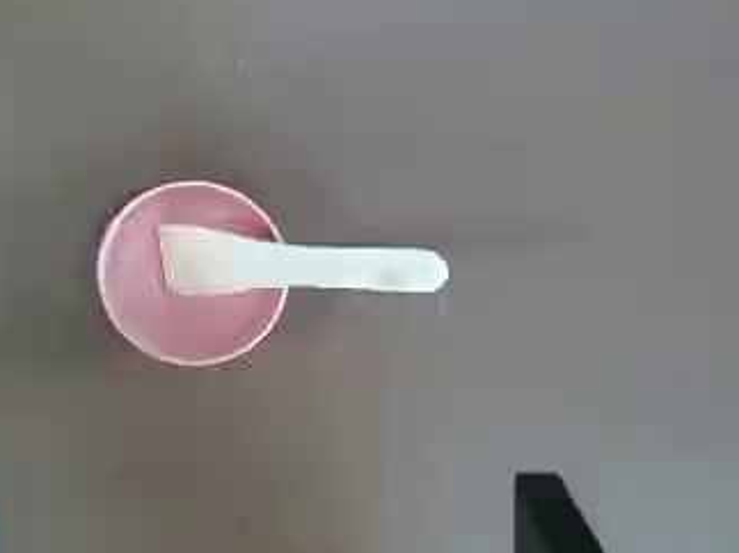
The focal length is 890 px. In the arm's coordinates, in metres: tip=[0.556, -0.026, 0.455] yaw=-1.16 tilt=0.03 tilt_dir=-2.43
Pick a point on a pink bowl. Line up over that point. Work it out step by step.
Pink bowl: at (175, 330)
Spot straight below the gripper: (293, 157)
Gap right in the picture ≈ -0.078 m
Gap up in the picture ≈ -0.109 m
Picture right, in the arm's axes = (cos(yaw), sin(yaw)) = (cos(-1.16), sin(-1.16)) = (0.399, -0.917)
Picture up, in the arm's axes = (-sin(yaw), cos(yaw)) = (0.917, 0.399)
Move = gap right × picture right + gap up × picture up = -0.078 × (0.399, -0.917) + (-0.109) × (0.917, 0.399) = (-0.131, 0.028) m
Goal = tip + move = (0.556, -0.026) + (-0.131, 0.028) = (0.425, 0.002) m
Length of the move = √((-0.131)² + 0.028²) = 0.134 m
Already lined up (within 0.02 m)? 0.134 ≥ 0.02, so no
